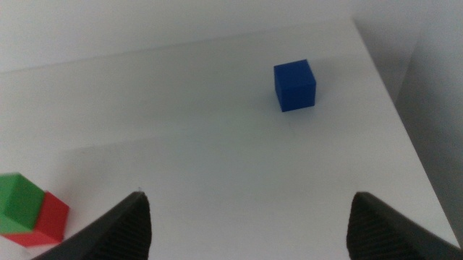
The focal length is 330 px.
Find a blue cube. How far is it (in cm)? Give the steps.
Pixel: (294, 85)
Edges: (290, 63), (300, 108)
Size in the image = √((300 - 290)² + (108 - 63)²) = 46 px
Physical size ≈ 7.0 cm
Distance = focal length × physical size / size in the image = 330 × 7.0 / 46 = 50.2 cm
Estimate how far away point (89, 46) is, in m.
0.649
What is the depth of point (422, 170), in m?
0.421
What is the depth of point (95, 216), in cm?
44.6
